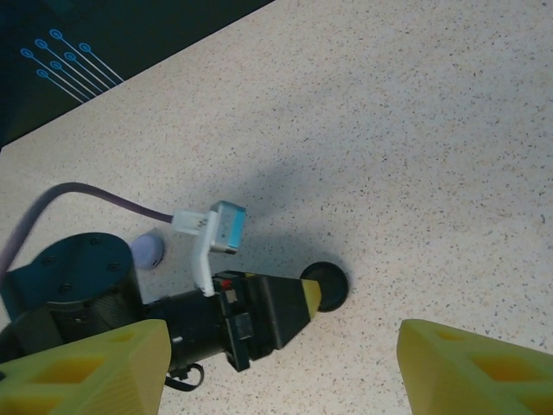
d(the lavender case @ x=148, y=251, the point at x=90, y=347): 39.4 cm
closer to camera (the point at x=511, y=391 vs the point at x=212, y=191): the point at x=511, y=391
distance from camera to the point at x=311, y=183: 39.9 cm
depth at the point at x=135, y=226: 49.8 cm
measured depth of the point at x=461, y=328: 28.8 cm
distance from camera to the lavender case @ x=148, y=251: 44.5 cm
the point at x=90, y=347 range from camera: 7.3 cm
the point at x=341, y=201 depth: 37.5 cm
